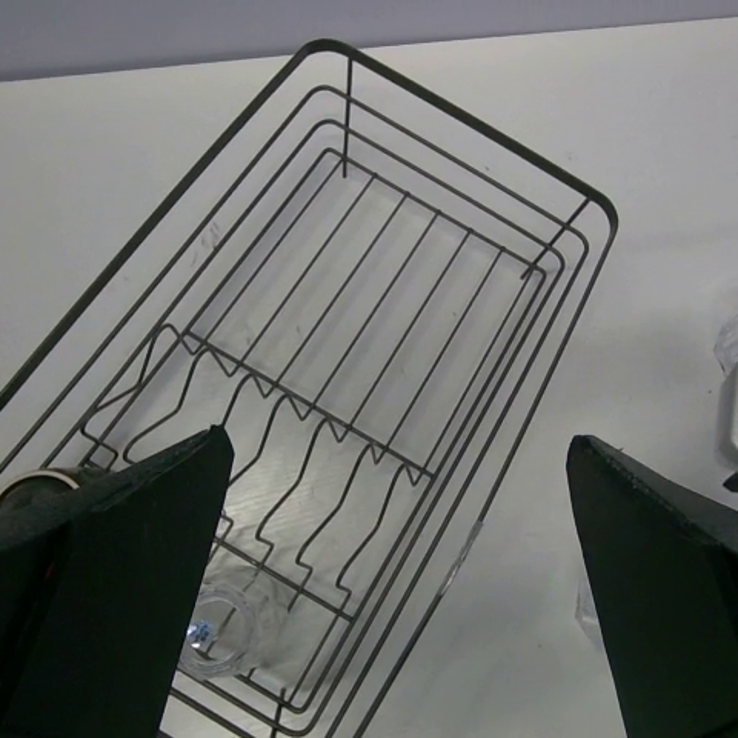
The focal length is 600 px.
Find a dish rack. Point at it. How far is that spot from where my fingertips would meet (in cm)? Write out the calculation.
Where the fingertips would meet: at (396, 444), depth ≈ 14.9 cm
Dish rack: at (355, 291), depth ≈ 48.1 cm
Forward = object depth - fingertip depth = 48.1 - 14.9 = 33.2 cm
Right of the fingertips ≈ -4.6 cm
Down from the fingertips ≈ -8.3 cm
Distance = √(forward² + right² + down²) = √(33.2² + (-4.6)² + (-8.3)²) = 34.5 cm
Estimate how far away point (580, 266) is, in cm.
47.5
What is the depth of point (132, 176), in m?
0.487
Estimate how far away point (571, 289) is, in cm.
51.6
